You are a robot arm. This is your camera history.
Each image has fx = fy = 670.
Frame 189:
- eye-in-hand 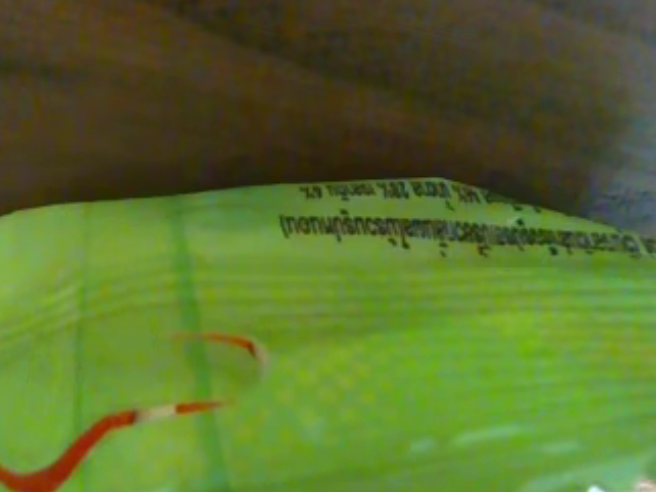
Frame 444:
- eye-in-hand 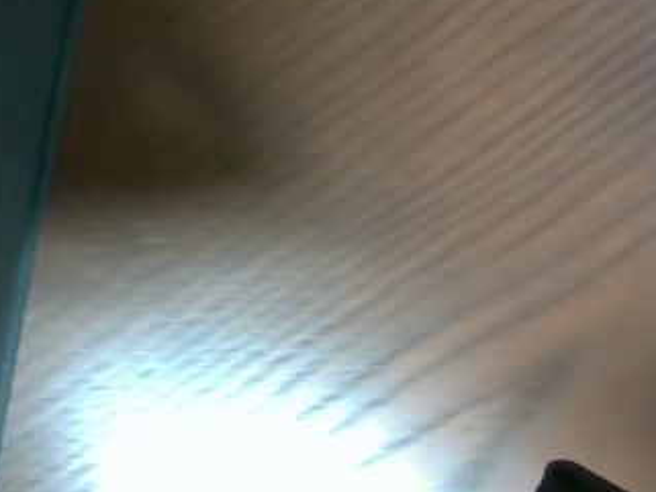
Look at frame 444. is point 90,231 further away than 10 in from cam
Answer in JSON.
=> {"estimate": false}
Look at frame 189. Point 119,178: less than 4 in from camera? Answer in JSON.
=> {"estimate": true}
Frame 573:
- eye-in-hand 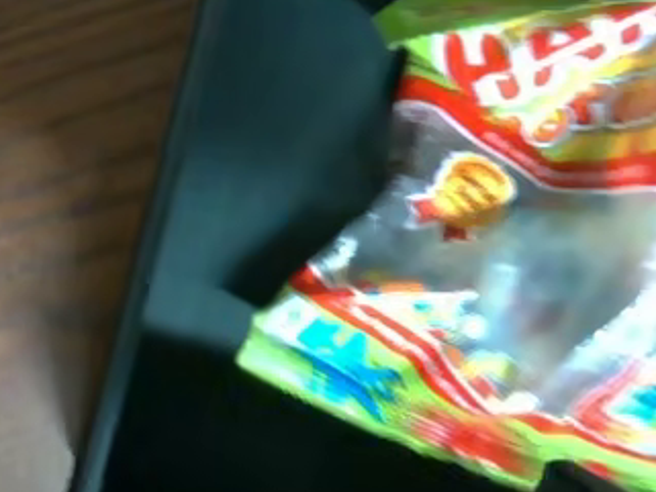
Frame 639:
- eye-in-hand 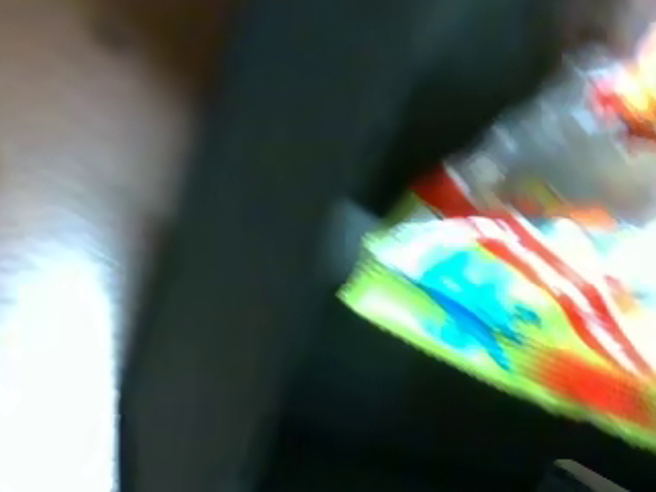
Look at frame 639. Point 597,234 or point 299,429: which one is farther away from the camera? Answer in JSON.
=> {"estimate": "point 299,429"}
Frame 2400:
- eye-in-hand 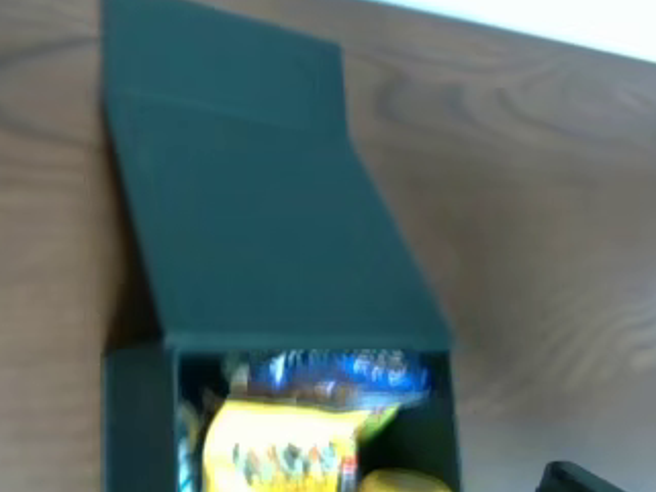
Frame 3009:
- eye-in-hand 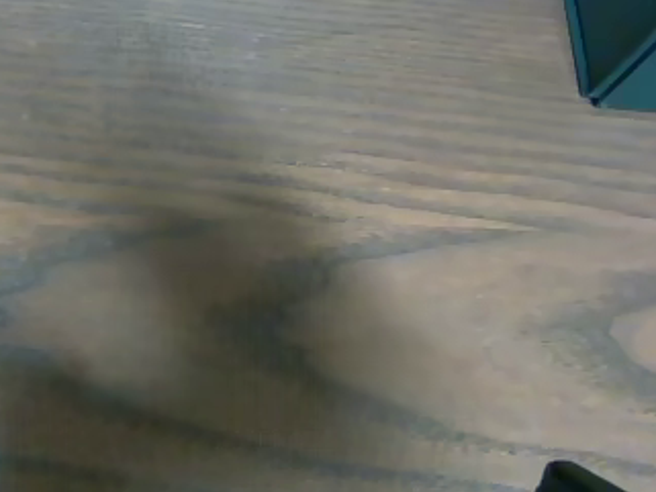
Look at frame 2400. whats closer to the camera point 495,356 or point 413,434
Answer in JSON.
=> {"estimate": "point 413,434"}
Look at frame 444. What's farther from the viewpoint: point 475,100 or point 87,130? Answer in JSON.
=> {"estimate": "point 475,100"}
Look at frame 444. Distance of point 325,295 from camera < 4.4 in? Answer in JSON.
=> {"estimate": false}
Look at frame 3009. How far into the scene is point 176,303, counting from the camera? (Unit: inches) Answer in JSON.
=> {"estimate_in": 7.9}
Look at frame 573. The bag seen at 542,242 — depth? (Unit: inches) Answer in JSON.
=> {"estimate_in": 7.8}
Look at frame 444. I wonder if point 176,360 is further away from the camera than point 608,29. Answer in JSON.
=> {"estimate": false}
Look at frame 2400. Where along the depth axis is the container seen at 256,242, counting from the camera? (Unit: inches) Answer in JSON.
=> {"estimate_in": 14.9}
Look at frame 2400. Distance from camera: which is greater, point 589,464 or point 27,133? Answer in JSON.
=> {"estimate": "point 589,464"}
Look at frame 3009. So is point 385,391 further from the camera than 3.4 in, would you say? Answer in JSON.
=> {"estimate": true}
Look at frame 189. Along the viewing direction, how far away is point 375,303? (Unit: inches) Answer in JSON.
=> {"estimate_in": 2.4}
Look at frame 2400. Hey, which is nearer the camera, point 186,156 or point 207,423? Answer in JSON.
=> {"estimate": "point 207,423"}
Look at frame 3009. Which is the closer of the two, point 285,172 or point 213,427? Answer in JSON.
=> {"estimate": "point 213,427"}
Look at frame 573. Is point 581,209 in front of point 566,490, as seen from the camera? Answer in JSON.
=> {"estimate": false}
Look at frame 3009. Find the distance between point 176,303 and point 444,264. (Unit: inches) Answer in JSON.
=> {"estimate_in": 3.5}
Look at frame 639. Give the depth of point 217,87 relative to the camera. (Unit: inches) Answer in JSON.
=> {"estimate_in": 5.6}
